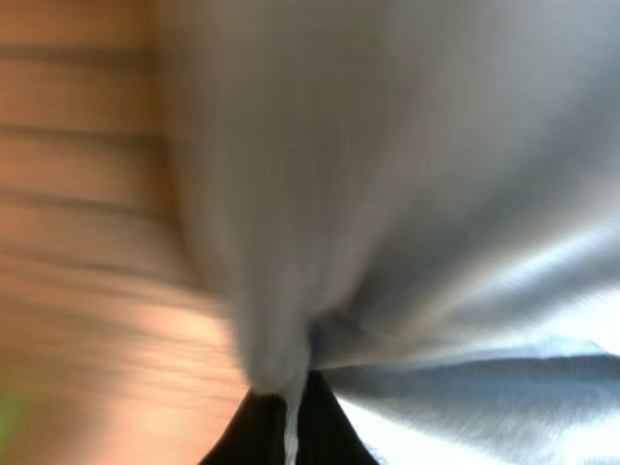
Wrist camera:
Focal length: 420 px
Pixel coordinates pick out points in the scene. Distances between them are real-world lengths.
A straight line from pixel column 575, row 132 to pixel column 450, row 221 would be 2.3 cm long.
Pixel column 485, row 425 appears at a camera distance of 10.0 cm.
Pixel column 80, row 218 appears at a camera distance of 7.5 cm.
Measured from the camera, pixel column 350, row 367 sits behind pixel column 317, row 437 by 3.0 cm.
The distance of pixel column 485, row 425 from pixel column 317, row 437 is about 5.8 cm.
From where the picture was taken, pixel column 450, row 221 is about 7.5 cm away.
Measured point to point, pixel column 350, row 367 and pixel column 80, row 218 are 6.2 cm apart.
